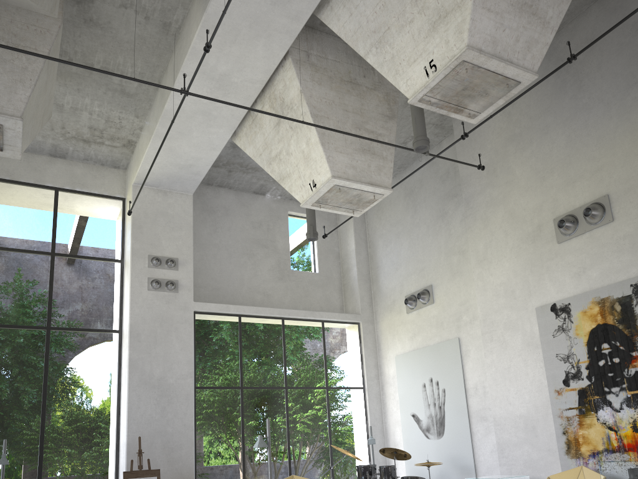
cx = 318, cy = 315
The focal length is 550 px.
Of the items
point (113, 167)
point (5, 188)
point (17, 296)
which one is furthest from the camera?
point (17, 296)

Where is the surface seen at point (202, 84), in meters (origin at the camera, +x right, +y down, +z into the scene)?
(-2.00, -3.95, 9.36)

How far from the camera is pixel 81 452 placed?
77.5 ft

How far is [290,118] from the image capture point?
324 inches

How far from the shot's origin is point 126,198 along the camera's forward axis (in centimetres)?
1319

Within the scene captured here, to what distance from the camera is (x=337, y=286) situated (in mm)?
15571

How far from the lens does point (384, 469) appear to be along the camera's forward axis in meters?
11.0

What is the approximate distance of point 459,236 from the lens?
12.2 m

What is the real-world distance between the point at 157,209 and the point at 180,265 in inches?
55.8

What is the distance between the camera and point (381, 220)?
15.0 metres

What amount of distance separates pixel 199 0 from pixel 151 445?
823 cm

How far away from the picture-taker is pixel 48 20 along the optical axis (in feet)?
23.9

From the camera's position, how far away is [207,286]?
1367 cm

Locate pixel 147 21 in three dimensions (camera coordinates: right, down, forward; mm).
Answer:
(-2797, -4788, 8916)

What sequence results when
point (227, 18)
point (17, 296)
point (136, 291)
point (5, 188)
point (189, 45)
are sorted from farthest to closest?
1. point (17, 296)
2. point (5, 188)
3. point (136, 291)
4. point (189, 45)
5. point (227, 18)

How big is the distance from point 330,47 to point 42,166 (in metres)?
7.29

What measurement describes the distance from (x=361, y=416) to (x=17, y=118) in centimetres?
2974

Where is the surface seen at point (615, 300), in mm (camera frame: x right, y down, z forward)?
(4566, -227, 8417)

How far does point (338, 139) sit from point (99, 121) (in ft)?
18.5

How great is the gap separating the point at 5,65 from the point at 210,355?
84.7 ft

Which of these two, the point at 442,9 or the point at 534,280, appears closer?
the point at 442,9

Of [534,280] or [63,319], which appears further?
[63,319]
